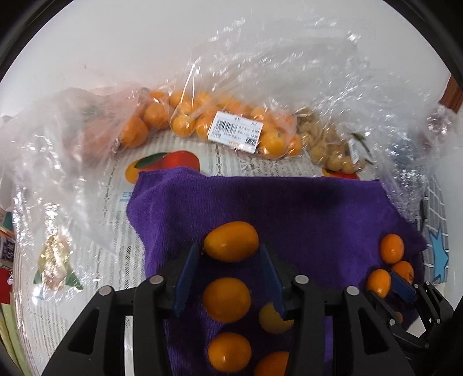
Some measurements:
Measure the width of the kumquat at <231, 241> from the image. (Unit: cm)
Maybe 3.9 cm.
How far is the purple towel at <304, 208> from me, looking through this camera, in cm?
I'd estimate 17.3 cm.
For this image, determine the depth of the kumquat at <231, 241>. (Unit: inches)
Depth: 4.7 in.
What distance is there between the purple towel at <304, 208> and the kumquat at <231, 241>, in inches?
Somewhere around 3.8 in.
